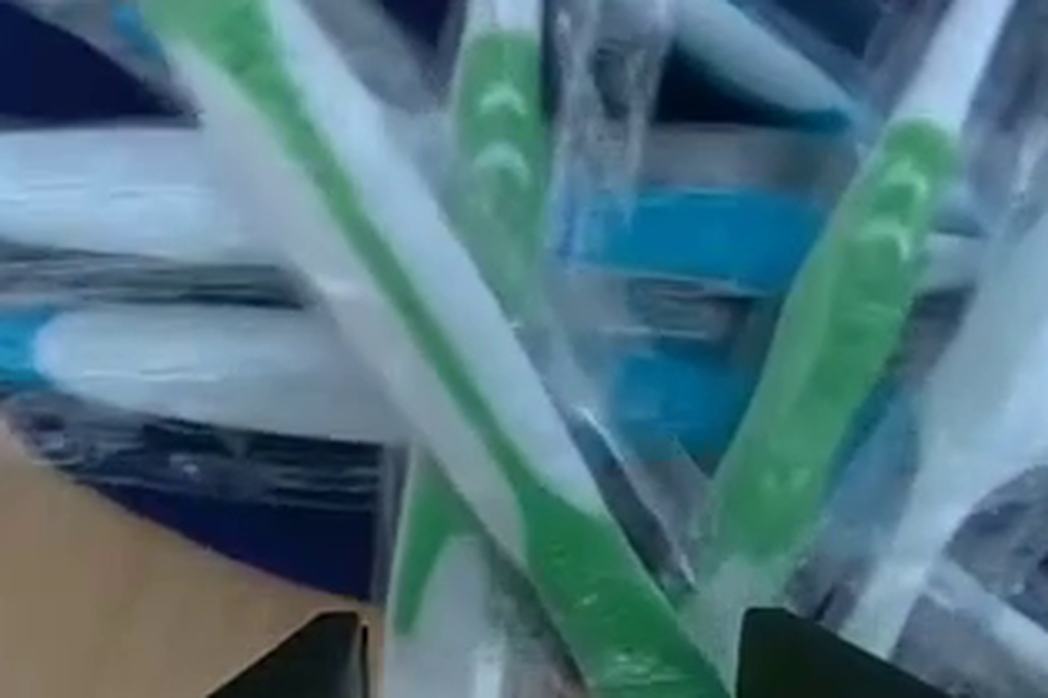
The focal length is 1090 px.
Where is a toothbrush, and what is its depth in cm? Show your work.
Pixel: (322, 168)
Edge pixels: (392, 398), (504, 326)
Size in the image = sqrt((504 - 392)^2 + (398 - 326)^2) = 133 px
Physical size ≈ 1.3 cm
Depth = focal length * physical size / size in the image = 1090 * 1.3 / 133 = 10.7 cm
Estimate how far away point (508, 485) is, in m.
0.11
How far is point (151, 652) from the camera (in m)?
0.13
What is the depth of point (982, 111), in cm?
12.1
